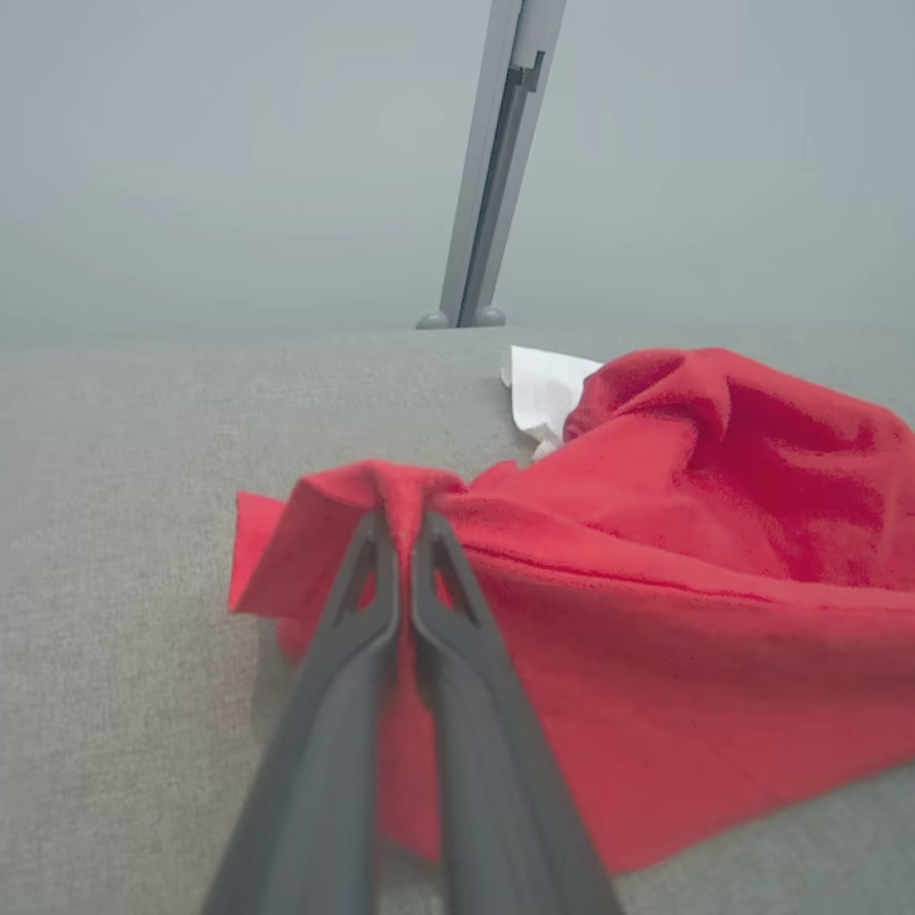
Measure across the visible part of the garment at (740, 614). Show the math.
Actual size ≈ 16.2 cm
Opposite edges: (646, 351), (806, 796)
Apparent size = √((806 - 646)² + (796 - 351)²) = 473 px
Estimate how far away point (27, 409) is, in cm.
29.1
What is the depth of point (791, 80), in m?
0.669
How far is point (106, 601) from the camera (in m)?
0.210
